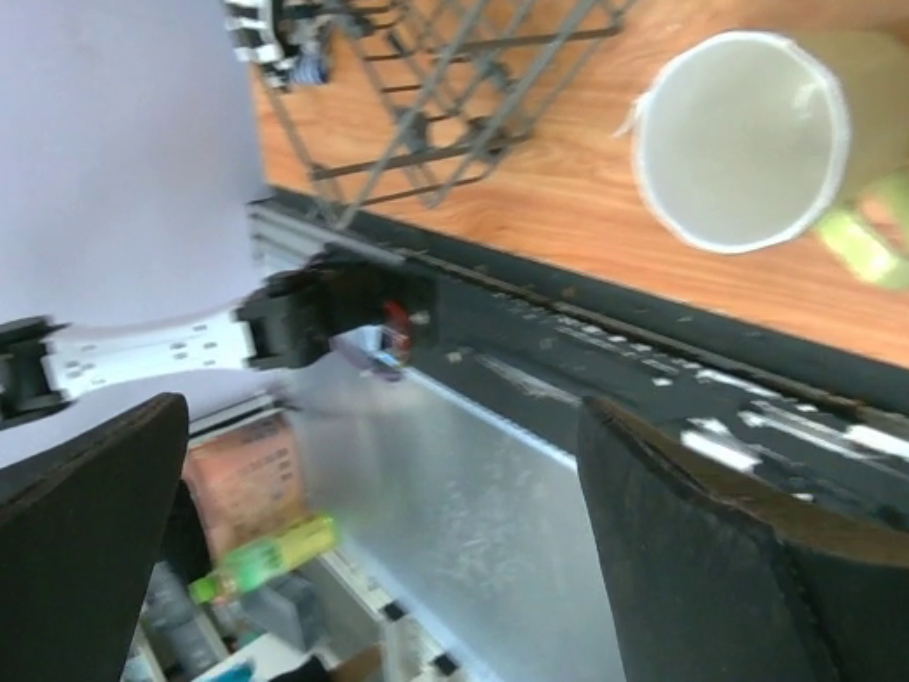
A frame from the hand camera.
the handle seen at column 885, row 264 left or right of hand: right
end effector to the yellow mug seen at column 768, row 133 axial (cm): 19.8
L/R of the yellow mug seen at column 768, row 133 w.r.t. gripper: right
fingertip approach offset of the handle seen at column 885, row 264 (cm): 8.5
